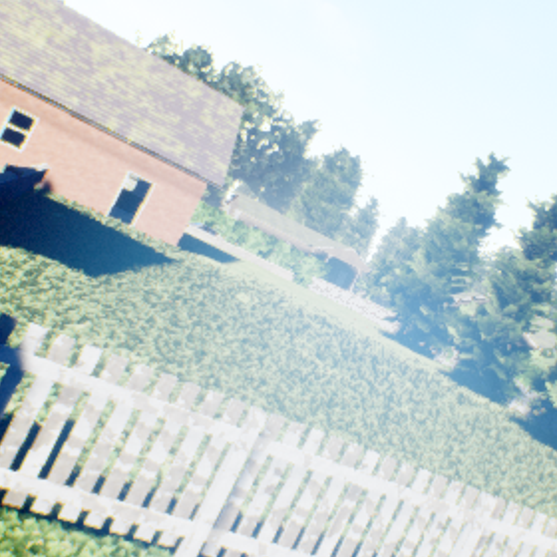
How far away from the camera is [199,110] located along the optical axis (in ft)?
106

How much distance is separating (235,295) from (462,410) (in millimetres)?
8574

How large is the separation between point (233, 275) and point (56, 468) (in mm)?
24645

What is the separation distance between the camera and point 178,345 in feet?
39.4

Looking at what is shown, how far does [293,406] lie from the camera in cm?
1123

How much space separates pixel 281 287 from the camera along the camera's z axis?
35596 mm

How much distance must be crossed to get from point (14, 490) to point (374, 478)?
2.74m

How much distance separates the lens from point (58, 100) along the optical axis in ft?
90.6

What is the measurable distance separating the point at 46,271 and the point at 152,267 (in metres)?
6.69

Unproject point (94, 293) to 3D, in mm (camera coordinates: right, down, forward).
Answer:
(-3441, 275, 13112)

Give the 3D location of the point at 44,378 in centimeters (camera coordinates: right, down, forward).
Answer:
(-157, 69, 477)

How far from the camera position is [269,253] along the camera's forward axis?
76.0m

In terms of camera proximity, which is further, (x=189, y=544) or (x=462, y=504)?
(x=462, y=504)

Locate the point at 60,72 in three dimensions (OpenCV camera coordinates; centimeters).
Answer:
(-898, -879, 2872)

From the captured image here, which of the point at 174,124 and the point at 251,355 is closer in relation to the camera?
the point at 251,355

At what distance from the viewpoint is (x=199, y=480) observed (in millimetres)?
5165

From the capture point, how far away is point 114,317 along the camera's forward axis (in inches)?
459

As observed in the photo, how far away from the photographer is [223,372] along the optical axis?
37.3 ft

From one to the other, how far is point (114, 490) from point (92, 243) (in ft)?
48.9

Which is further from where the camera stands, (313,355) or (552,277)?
(552,277)

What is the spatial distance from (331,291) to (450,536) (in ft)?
153

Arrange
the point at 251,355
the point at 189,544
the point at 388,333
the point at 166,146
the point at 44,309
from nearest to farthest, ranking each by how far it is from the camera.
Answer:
the point at 189,544 → the point at 44,309 → the point at 251,355 → the point at 166,146 → the point at 388,333

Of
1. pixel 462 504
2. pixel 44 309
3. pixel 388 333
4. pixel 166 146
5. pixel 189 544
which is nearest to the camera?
pixel 189 544
